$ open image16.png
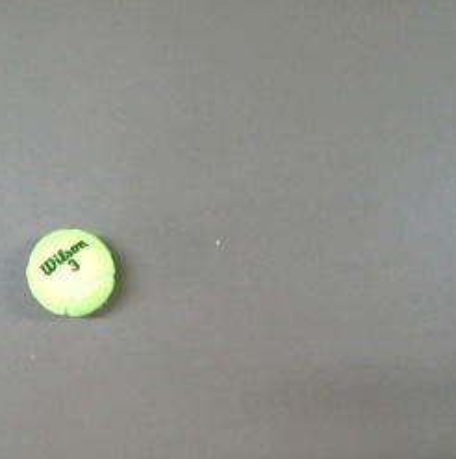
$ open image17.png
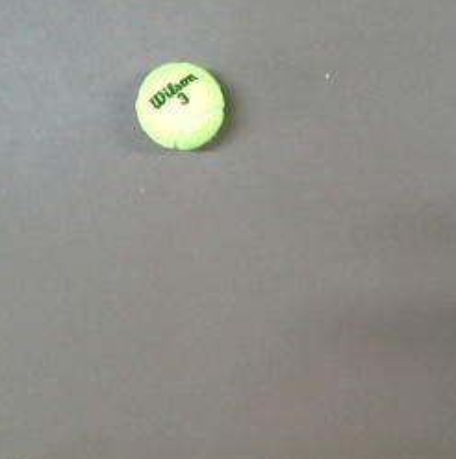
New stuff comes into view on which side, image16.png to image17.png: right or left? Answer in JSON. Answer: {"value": "left"}
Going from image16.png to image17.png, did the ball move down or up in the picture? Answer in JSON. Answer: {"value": "up"}
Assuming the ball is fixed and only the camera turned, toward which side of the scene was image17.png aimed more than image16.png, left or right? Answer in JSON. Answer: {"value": "left"}
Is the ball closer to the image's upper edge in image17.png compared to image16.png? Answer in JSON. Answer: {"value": "yes"}
